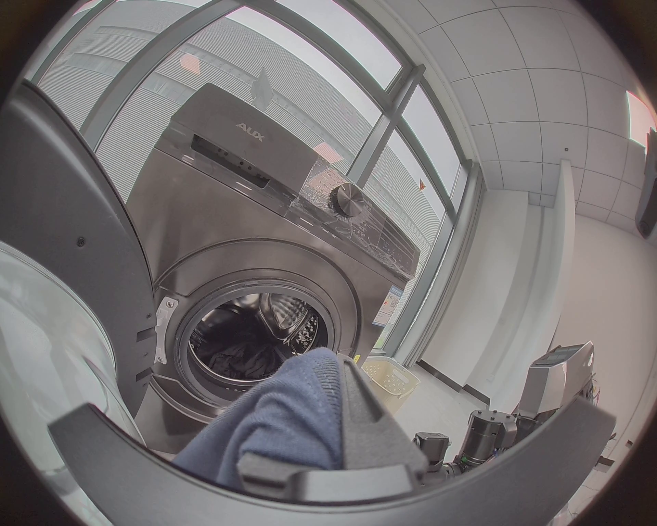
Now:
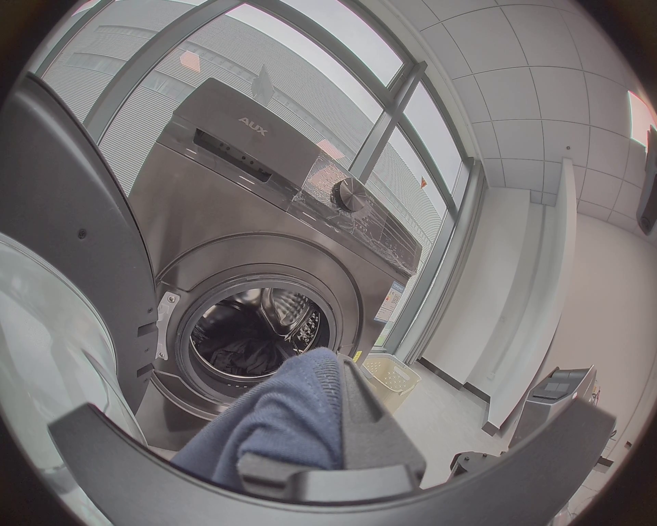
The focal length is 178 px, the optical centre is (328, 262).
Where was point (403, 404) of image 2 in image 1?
[402, 407]
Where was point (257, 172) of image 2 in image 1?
[255, 177]
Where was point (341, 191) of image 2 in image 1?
[338, 197]
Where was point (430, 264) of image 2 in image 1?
[429, 267]
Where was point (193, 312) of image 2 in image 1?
[192, 317]
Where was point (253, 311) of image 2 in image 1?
[252, 314]
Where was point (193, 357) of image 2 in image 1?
[192, 361]
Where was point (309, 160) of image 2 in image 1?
[307, 165]
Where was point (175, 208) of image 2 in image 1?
[173, 214]
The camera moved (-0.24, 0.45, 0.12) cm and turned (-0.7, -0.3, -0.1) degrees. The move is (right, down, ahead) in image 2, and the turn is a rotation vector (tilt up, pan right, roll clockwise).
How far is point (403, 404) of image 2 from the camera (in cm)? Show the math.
Match in image 1: (402, 407)
Lens distortion: too large to triangulate
Depth by eye ≈ 101.8 cm
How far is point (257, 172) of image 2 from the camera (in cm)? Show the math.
Match in image 1: (255, 177)
Lens distortion: too large to triangulate
Depth by eye ≈ 22.0 cm
